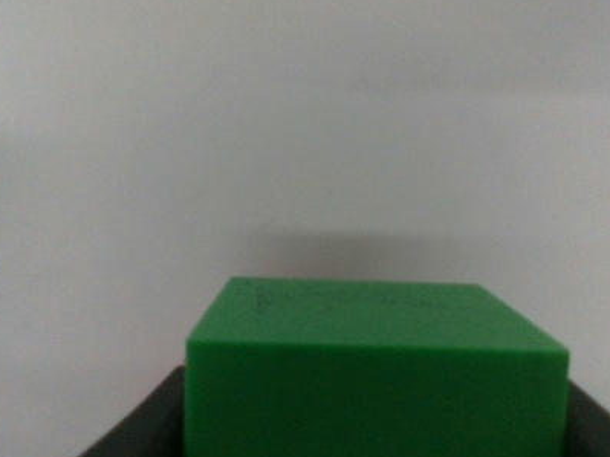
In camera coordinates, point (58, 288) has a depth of 26.8 cm.
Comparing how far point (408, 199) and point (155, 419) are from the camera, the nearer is point (155, 419).
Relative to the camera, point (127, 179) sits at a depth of 26.7 cm.
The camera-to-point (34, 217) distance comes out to 27.0 cm.
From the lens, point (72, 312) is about 26.7 cm away.
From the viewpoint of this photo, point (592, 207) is 25.5 cm away.
